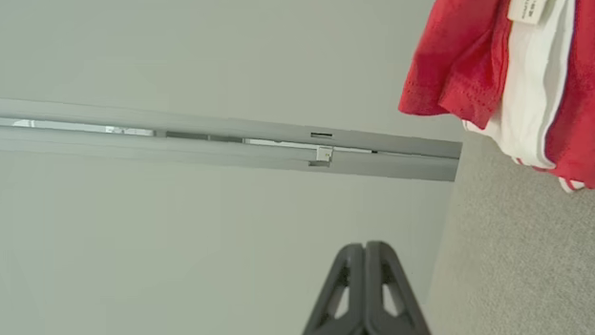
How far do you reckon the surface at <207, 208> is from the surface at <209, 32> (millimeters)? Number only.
236
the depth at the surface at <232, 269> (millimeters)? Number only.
715
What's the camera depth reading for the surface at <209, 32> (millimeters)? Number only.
603
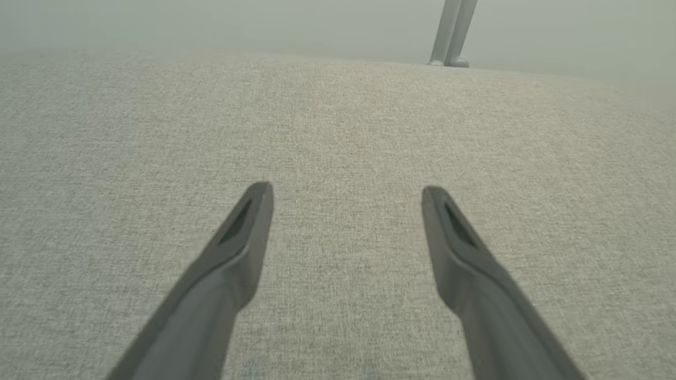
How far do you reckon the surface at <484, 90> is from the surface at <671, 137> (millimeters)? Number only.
157
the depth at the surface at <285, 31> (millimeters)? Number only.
630
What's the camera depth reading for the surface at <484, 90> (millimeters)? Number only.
339
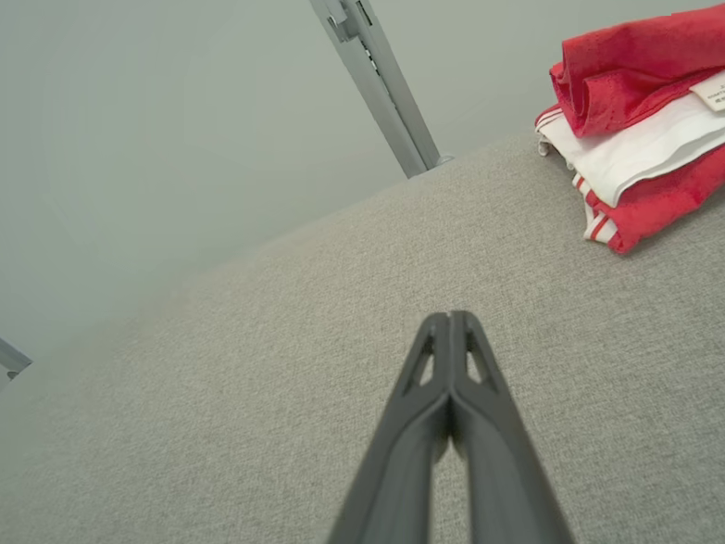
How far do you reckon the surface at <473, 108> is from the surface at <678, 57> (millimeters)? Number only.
525
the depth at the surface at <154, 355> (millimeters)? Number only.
416
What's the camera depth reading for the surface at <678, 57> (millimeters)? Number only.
211
